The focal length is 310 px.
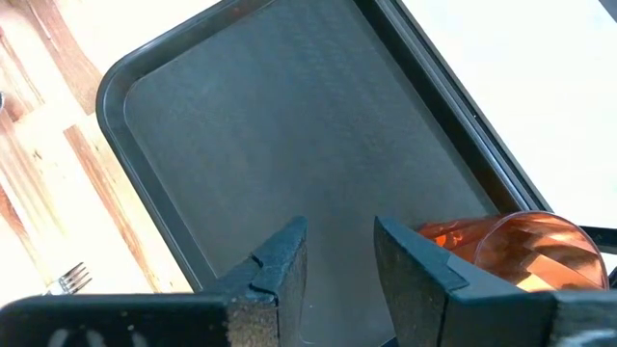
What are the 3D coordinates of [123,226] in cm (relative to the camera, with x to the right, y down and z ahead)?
(-22.1, 6.1, 36.1)

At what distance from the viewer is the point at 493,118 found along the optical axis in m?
0.390

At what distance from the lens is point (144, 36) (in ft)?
1.271

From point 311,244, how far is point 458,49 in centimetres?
31.0

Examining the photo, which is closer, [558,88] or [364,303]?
[364,303]

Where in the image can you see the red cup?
(522, 253)

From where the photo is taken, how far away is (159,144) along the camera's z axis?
370mm

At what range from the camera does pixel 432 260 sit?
0.072 m

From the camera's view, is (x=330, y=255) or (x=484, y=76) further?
(x=484, y=76)

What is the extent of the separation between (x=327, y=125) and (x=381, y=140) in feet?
0.221

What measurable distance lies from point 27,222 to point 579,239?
538mm

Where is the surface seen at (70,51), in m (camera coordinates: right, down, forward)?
(-0.302, -0.153, 0.384)

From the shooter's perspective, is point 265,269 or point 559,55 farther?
point 559,55

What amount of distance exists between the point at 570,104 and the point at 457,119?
0.168 meters

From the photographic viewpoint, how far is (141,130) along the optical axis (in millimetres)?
371

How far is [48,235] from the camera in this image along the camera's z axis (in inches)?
14.10

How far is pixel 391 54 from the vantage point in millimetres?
388

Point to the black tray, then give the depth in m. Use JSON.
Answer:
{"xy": [288, 125], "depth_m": 0.377}

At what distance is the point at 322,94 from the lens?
0.382 meters
